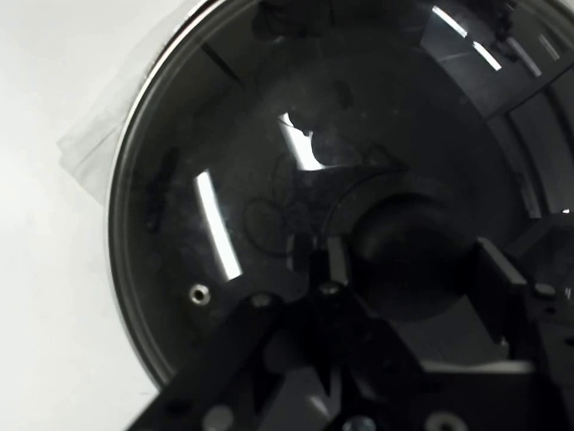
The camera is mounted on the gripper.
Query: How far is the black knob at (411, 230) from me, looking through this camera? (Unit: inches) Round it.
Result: 6 in
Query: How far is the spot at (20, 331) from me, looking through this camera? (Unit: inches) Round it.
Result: 13 in
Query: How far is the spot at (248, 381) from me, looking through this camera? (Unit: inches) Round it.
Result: 4 in
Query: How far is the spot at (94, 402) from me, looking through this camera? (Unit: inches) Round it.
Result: 13 in
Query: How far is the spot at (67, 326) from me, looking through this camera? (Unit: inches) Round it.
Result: 13 in
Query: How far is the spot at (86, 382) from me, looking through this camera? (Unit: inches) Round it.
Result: 13 in
